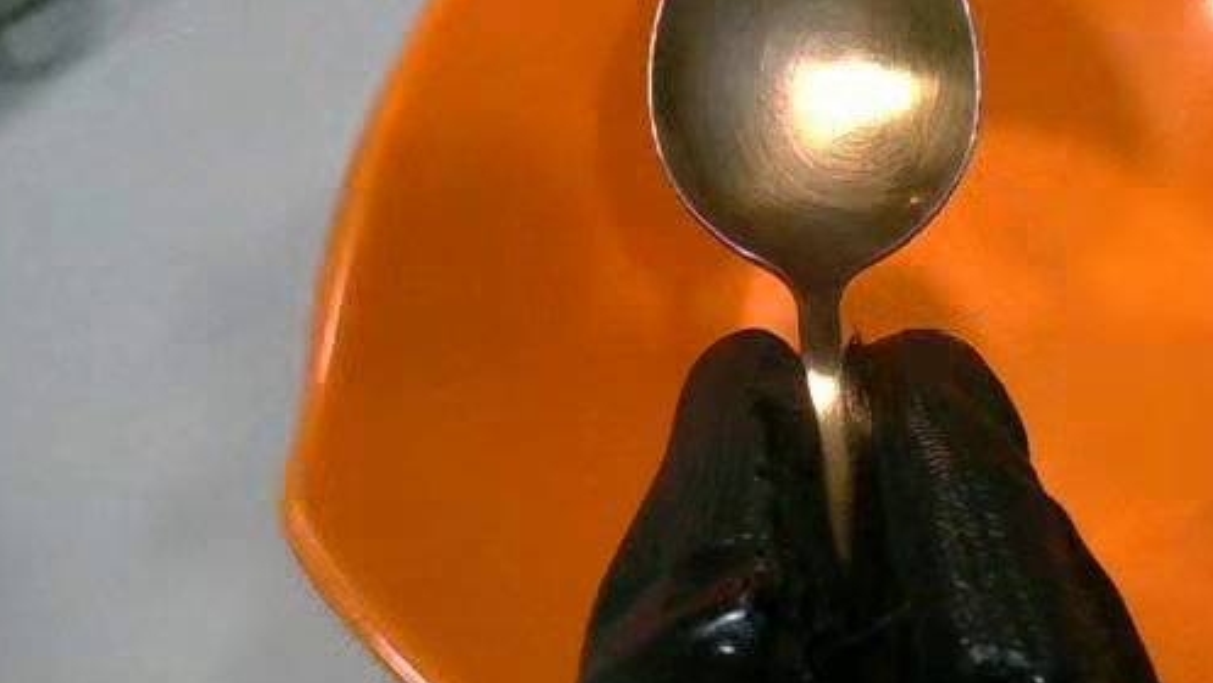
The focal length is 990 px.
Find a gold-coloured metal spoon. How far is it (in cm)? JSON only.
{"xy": [811, 42], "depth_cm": 11.8}
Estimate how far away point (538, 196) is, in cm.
14.1
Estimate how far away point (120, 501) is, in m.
0.173
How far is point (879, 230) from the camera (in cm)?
11.9
